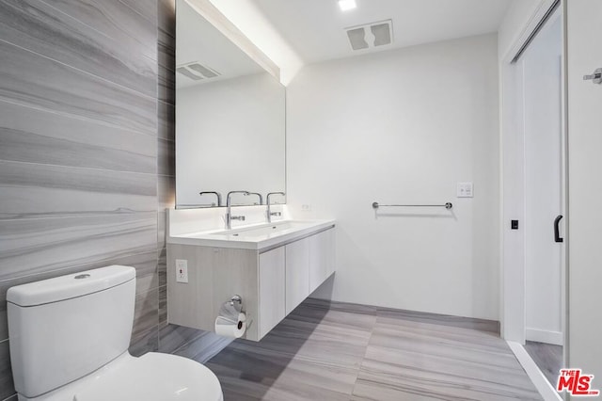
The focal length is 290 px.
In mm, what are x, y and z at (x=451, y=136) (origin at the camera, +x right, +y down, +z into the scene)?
(1263, -542, 2479)

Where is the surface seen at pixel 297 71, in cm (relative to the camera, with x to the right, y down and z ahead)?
(-3, -131, 298)

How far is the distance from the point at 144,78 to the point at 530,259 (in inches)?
112

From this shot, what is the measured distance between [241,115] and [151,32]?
0.90 meters

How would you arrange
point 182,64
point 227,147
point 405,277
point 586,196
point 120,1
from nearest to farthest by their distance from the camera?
point 586,196 < point 120,1 < point 182,64 < point 227,147 < point 405,277

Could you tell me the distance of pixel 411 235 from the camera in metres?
2.59

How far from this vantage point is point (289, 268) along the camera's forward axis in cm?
184

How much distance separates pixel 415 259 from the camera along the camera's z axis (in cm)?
258

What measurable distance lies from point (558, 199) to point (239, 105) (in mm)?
2502

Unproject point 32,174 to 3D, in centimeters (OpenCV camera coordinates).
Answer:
(-99, -9, 108)

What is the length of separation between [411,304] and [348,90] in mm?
2033

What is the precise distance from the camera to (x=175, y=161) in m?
1.70

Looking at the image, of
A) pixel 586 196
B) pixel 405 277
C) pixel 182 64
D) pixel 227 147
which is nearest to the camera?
pixel 586 196

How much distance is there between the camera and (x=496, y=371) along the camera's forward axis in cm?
181

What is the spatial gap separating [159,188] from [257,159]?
3.61 feet

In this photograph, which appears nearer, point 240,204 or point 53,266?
point 53,266

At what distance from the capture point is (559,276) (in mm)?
2180

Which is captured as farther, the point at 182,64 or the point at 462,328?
the point at 462,328

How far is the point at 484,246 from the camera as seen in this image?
7.88 feet

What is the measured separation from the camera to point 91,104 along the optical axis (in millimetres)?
1276

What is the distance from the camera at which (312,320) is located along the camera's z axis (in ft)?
8.46

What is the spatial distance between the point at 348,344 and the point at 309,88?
2.32 meters

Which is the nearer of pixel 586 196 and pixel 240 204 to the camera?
pixel 586 196
